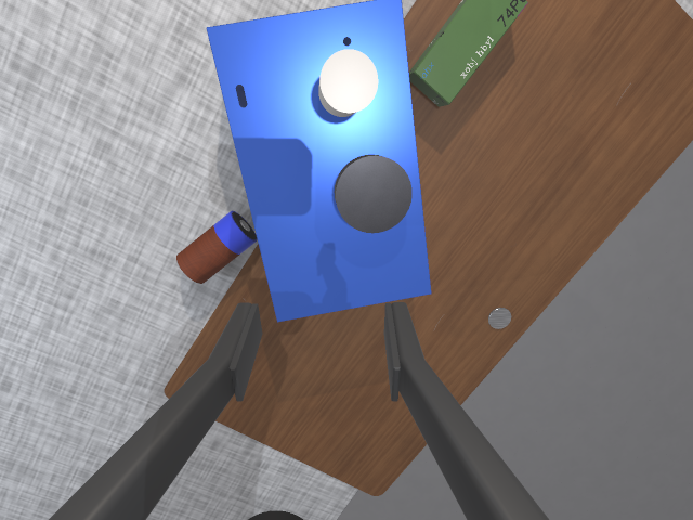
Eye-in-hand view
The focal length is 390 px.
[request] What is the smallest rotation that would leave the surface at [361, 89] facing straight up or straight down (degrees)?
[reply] 0
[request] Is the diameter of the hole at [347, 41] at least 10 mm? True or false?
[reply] false
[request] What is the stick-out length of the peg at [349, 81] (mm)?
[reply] 53
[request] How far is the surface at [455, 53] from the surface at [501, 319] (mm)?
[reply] 249
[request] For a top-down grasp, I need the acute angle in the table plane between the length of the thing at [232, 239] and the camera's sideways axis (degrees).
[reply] 37
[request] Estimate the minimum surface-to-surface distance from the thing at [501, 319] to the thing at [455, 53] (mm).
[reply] 202
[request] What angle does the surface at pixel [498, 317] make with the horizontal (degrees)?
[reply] 0
